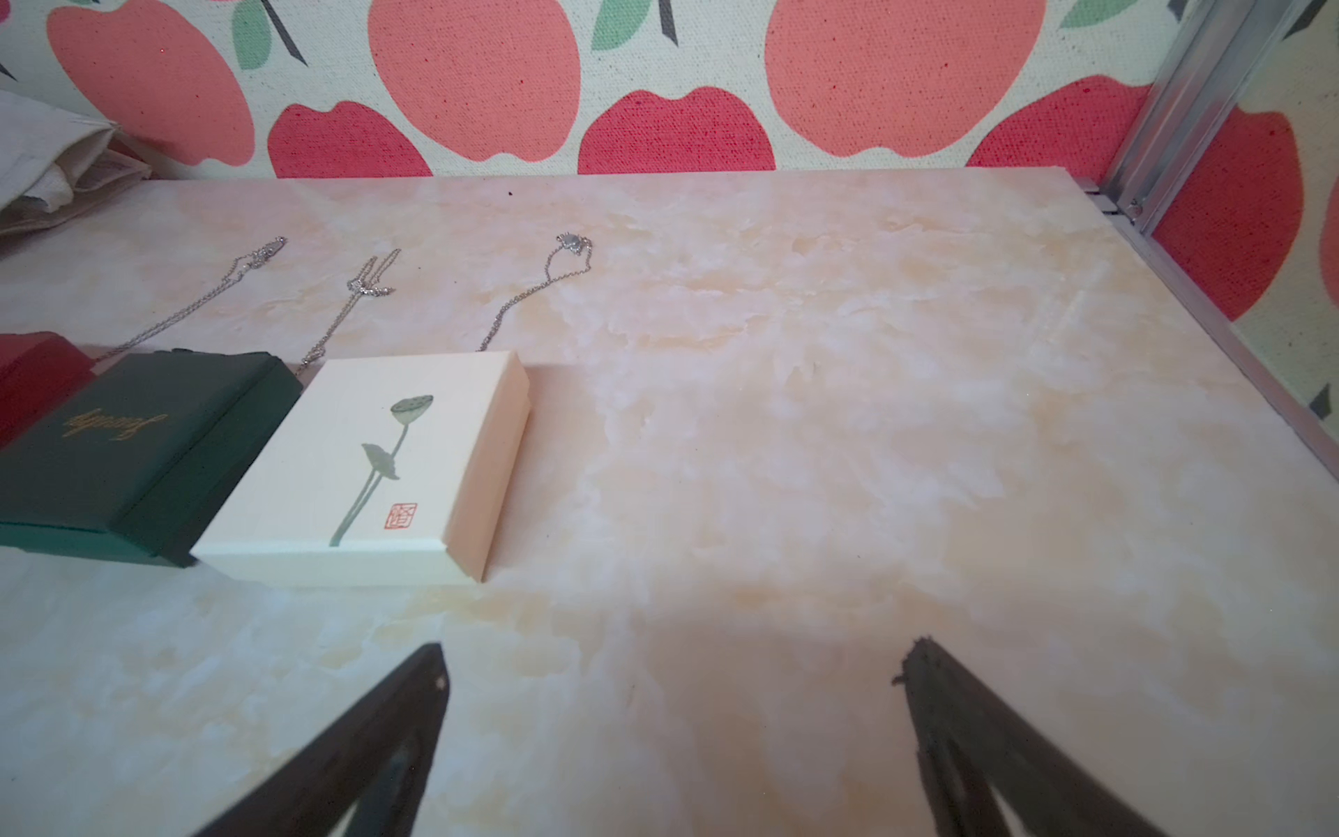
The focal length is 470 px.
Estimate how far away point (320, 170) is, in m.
0.496
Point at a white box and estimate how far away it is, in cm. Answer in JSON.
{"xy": [363, 471], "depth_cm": 16.8}
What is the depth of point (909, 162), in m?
0.400
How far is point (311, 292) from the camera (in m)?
0.316
